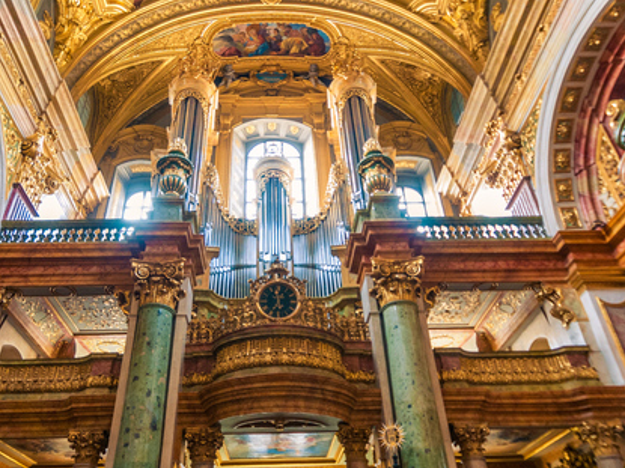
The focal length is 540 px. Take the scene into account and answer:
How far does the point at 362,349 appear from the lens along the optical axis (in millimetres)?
9060

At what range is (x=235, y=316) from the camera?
8996 mm

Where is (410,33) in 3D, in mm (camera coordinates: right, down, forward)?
(2455, -5090, 14178)

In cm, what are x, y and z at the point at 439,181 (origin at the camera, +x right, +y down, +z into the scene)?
(349, -145, 1545)

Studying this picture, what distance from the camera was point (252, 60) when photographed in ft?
54.2

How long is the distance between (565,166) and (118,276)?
8343 millimetres

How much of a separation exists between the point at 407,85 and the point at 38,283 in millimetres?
11563

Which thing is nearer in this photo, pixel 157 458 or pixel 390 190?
pixel 157 458

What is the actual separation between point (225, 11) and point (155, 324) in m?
9.97

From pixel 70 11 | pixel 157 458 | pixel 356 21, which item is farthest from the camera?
pixel 356 21

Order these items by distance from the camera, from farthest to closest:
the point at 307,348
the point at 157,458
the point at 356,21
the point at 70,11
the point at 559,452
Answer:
the point at 356,21, the point at 70,11, the point at 559,452, the point at 307,348, the point at 157,458

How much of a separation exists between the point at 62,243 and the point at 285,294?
156 inches

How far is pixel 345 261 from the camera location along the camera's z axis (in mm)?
10664

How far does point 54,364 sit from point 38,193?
14.7 feet

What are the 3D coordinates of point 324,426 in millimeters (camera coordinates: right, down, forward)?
(175, 3076, 8568)

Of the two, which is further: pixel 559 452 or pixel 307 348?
pixel 559 452

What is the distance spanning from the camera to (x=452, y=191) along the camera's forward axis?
47.6 feet

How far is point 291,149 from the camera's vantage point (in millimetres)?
17094

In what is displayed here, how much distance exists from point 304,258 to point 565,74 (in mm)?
6013

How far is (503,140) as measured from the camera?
11524mm

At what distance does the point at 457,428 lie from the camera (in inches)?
318

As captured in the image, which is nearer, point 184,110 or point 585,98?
point 585,98

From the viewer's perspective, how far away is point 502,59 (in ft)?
38.7
